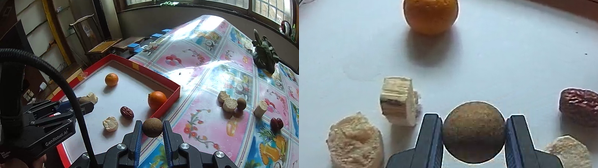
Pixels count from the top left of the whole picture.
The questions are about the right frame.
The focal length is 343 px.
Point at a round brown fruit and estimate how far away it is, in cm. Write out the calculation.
Pixel: (474, 131)
Opposite edges: (473, 101), (473, 163)
Apparent span = 163 - 101 = 62 px
Real span ≈ 2.2 cm
Distance from the camera = focal length × real span / apparent span = 343 × 2.2 / 62 = 12.2 cm
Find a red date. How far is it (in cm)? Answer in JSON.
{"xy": [585, 106], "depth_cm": 16.9}
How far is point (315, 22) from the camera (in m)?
0.219
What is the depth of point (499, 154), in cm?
16.6
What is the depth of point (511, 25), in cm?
22.3
